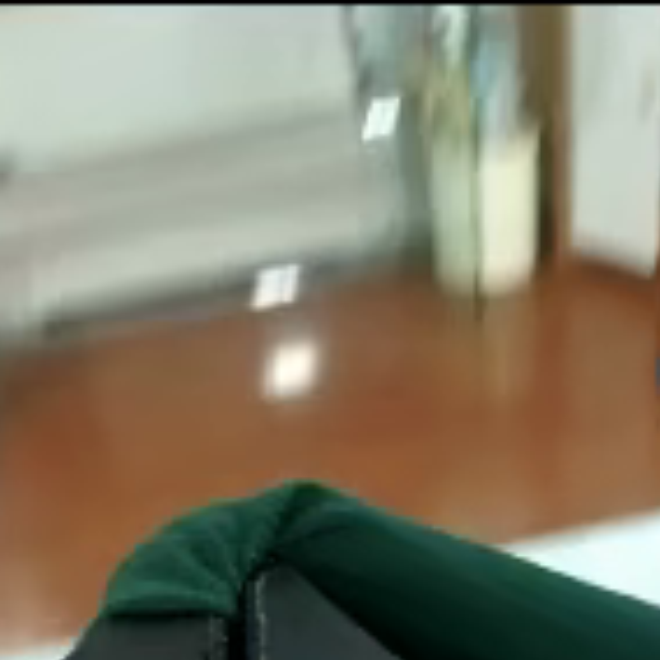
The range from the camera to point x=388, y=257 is 68.0 inches.
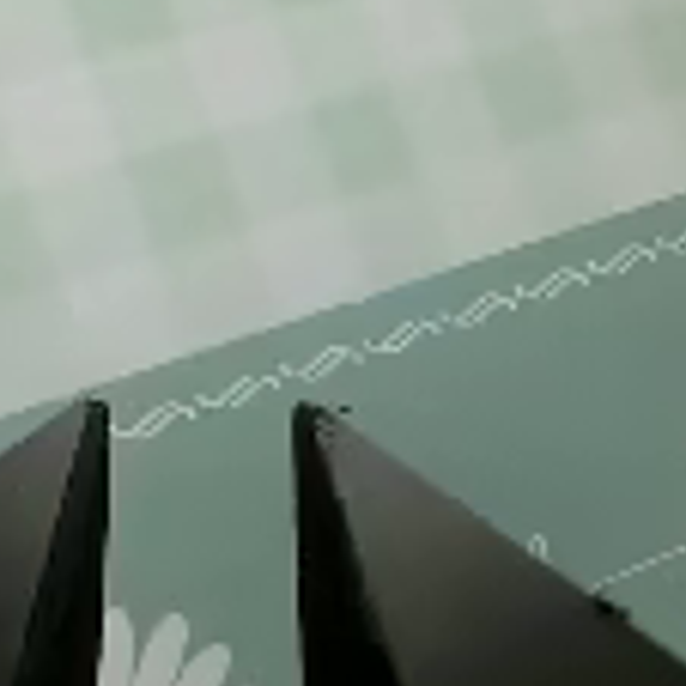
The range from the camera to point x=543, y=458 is 22.2 inches.
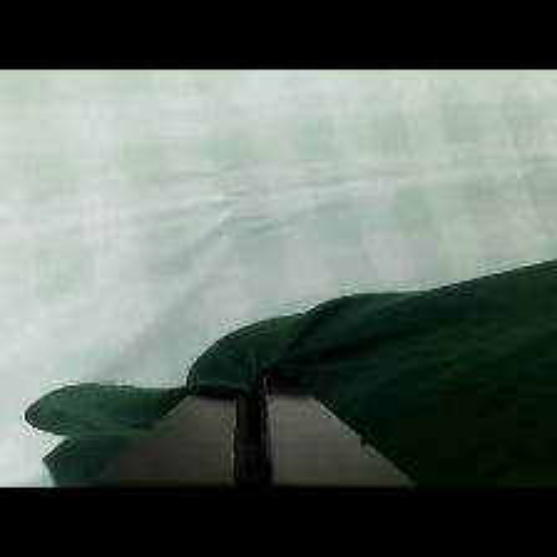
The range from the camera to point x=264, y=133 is 20.7 inches.
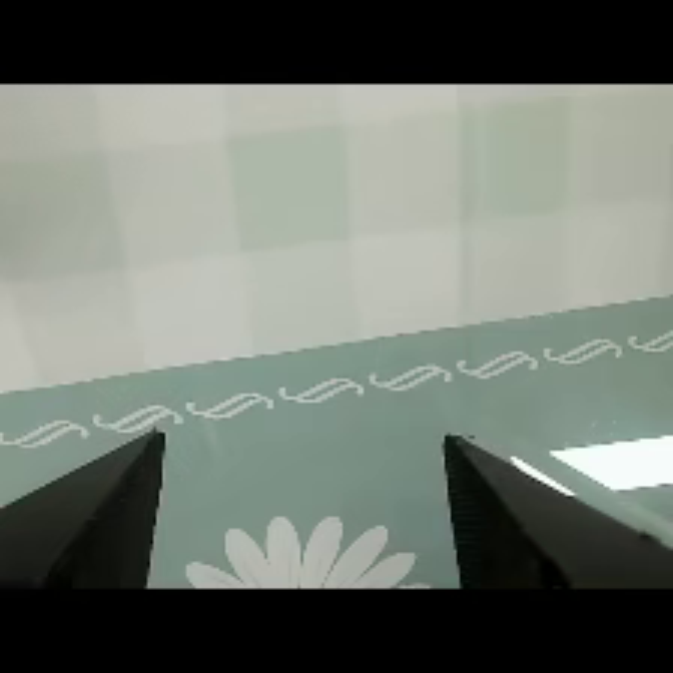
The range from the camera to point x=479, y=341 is 10.8 inches.
